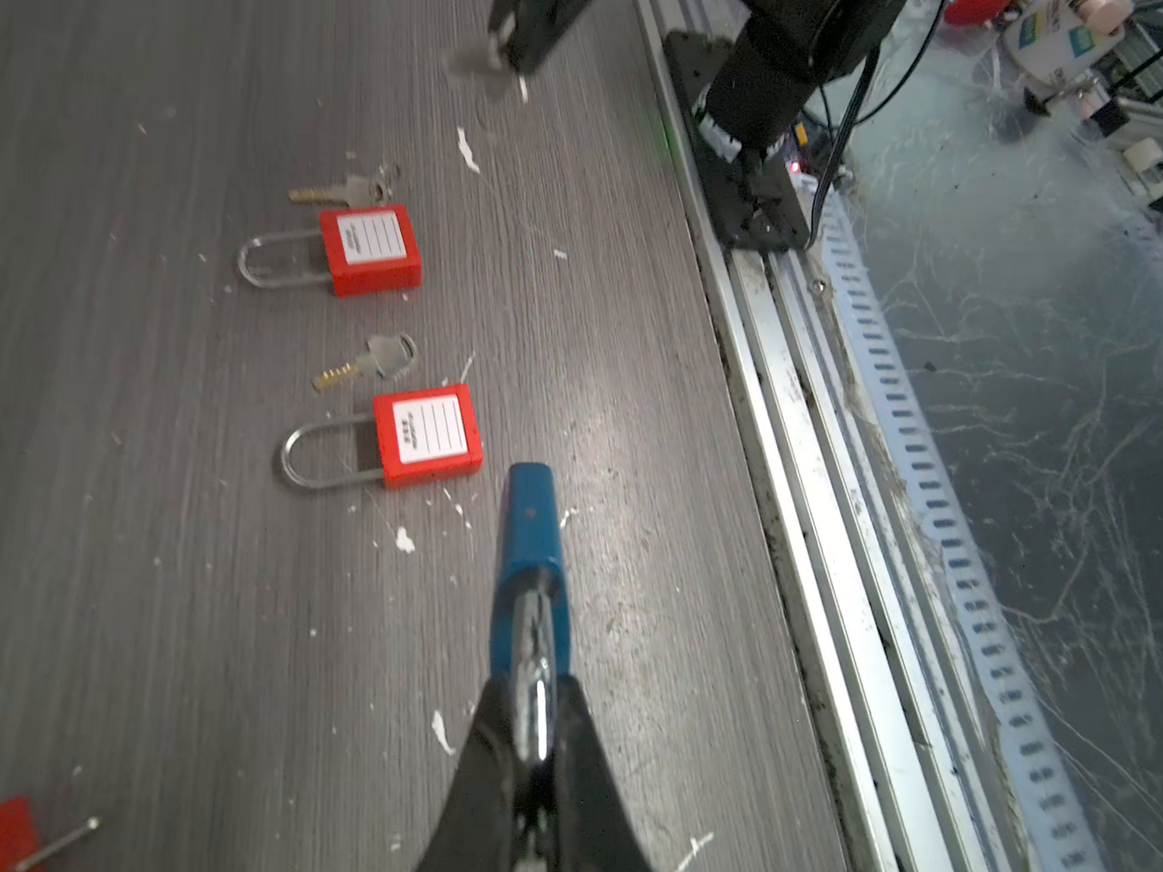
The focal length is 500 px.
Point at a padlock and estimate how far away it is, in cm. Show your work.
Pixel: (429, 436)
Endpoints: (280, 463), (476, 425)
Size in the image = √((476 − 280)² + (463 − 425)²) = 200 px
True size ≈ 9.2 cm
Depth = focal length × true size ÷ size in the image = 500 × 9.2 ÷ 200 = 23.0 cm
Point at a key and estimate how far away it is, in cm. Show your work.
Pixel: (359, 192)
Endpoints: (290, 191), (389, 191)
Size in the image = 389 − 290 = 99 px
True size ≈ 5.4 cm
Depth = focal length × true size ÷ size in the image = 500 × 5.4 ÷ 99 = 27.3 cm
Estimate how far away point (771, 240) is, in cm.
34.1
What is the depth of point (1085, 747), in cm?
26.4
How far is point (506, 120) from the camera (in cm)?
34.0
